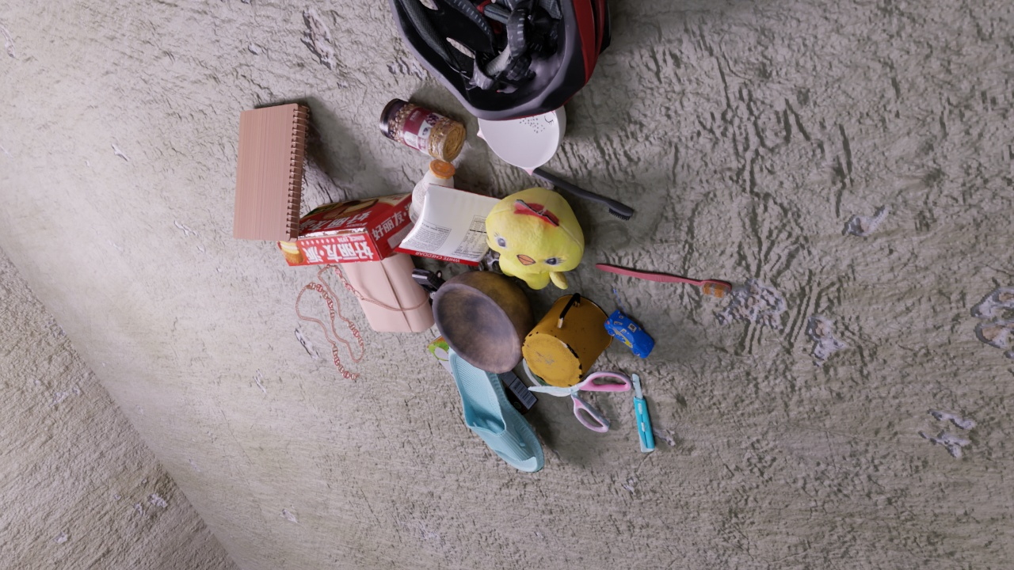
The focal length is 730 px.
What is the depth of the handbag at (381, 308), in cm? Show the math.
Edges: (309, 322), (407, 256)
Actual size ≈ 19.0 cm
Size in pixels = √((407 - 309)² + (322 - 256)²) = 118 px
Depth = focal length × actual size / size in pixels = 730 × 19.0 / 118 = 117.5 cm
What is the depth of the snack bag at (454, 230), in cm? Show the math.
Edges: (406, 235), (487, 253)
Actual size ≈ 11.6 cm
Size in pixels = √((487 - 406)² + (253 - 235)²) = 83 px
Depth = focal length × actual size / size in pixels = 730 × 11.6 / 83 = 102.0 cm
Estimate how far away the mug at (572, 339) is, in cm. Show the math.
Edges: (596, 303), (537, 376)
Actual size ≈ 13.1 cm
Size in pixels = √((596 - 537)² + (376 - 303)²) = 94 px
Depth = focal length × actual size / size in pixels = 730 × 13.1 / 94 = 101.7 cm
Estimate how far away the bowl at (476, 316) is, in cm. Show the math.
Edges: (490, 271), (490, 372)
Actual size ≈ 15.0 cm
Size in pixels = 372 - 271 = 101 px
Depth = focal length × actual size / size in pixels = 730 × 15.0 / 101 = 108.4 cm
